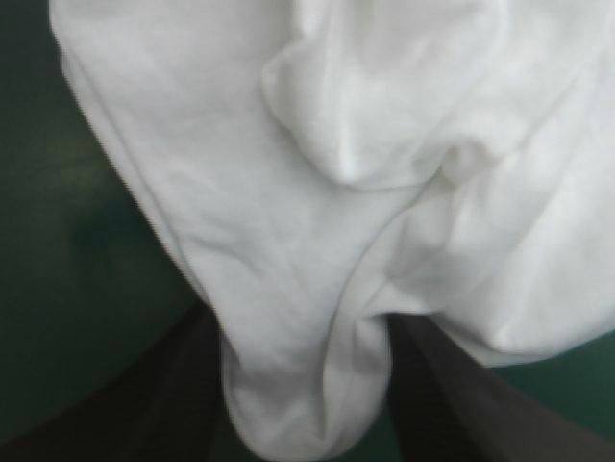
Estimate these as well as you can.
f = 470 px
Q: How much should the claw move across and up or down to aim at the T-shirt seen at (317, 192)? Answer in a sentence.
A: Before approaching the T-shirt seen at (317, 192), the arm must first move 0.1 centimeters right and 3.8 centimeters up.
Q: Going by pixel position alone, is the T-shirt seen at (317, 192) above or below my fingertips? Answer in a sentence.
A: The T-shirt seen at (317, 192) appears above the fingertips in the 2D image.
